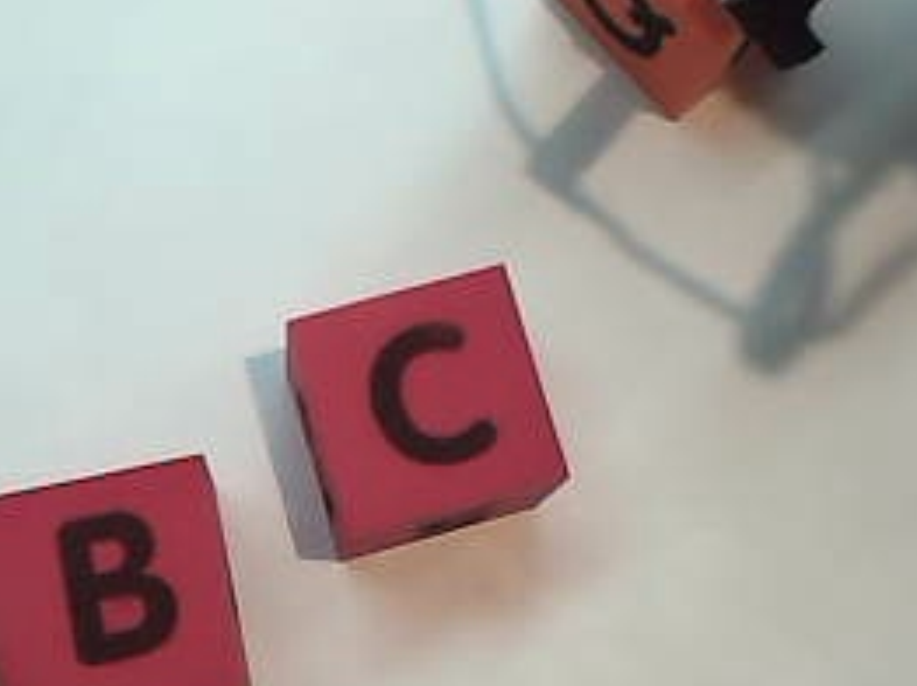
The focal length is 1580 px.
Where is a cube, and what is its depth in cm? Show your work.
Location: (418, 393)
Endpoints: (392, 295), (458, 528)
Span in pixels = sqrt((458 - 392)^2 + (528 - 295)^2) = 242 px
Actual span: about 5.3 cm
Distance = focal length * actual span / span in pixels = 1580 * 5.3 / 242 = 34.6 cm
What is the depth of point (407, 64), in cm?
41.8
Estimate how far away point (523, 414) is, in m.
0.34
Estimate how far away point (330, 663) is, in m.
0.38
